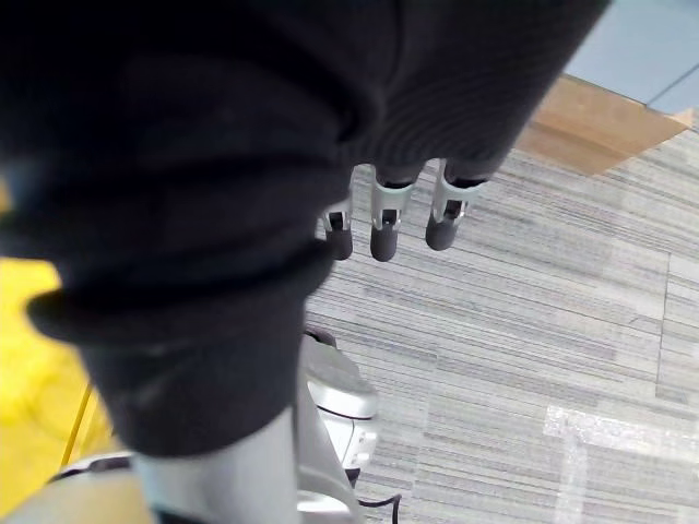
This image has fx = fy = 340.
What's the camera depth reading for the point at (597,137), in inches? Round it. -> It's roughly 27 inches from the lens.
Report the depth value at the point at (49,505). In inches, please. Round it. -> Depth: 4 inches.
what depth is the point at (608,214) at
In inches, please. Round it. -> That's 30 inches.
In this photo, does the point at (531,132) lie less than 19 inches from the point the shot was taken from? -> nope
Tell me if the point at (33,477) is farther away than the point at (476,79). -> yep
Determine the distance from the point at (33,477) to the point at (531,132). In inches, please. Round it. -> I'd say 36 inches.
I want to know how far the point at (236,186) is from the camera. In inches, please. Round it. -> 2 inches from the camera.
